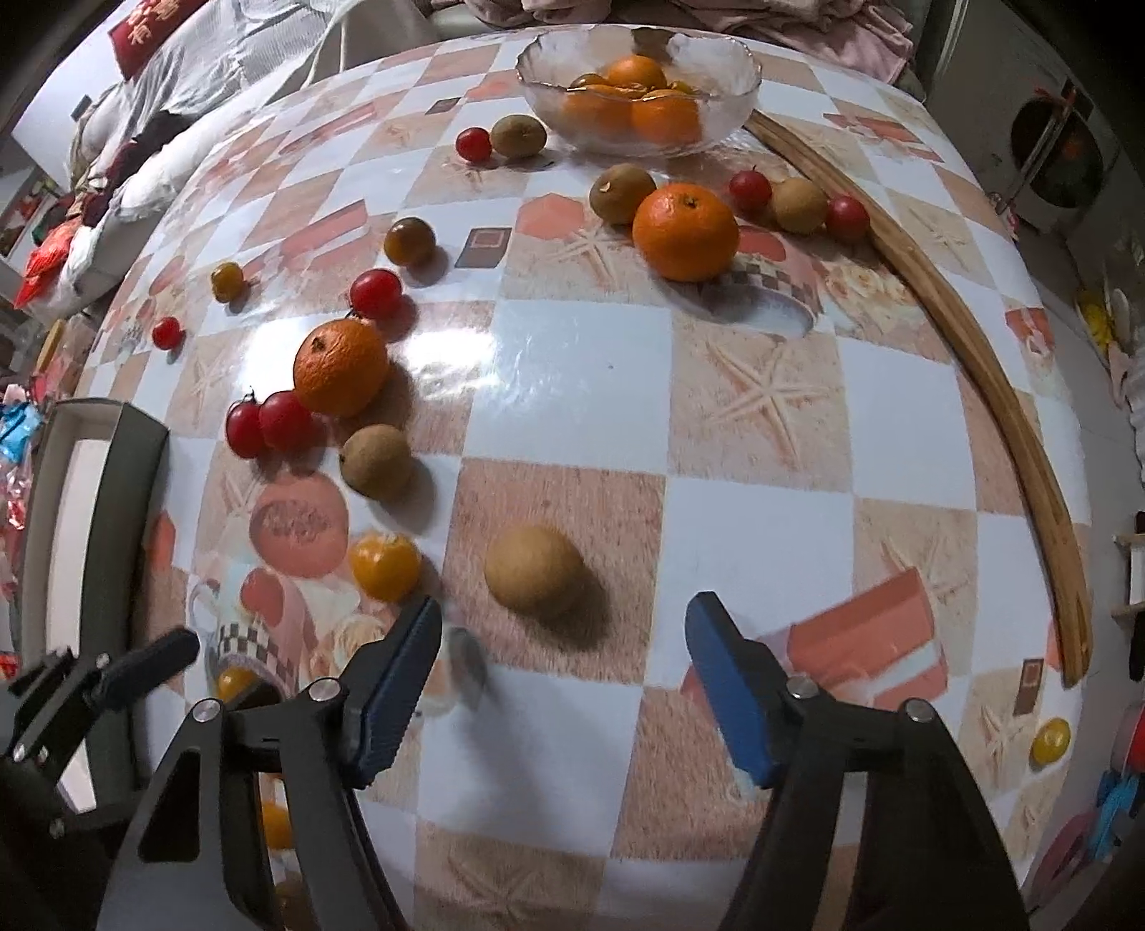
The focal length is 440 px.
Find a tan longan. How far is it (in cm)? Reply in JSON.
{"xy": [535, 570], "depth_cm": 10.9}
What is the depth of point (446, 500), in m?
0.140
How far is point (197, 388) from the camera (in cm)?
17.3
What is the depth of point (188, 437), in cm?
16.6
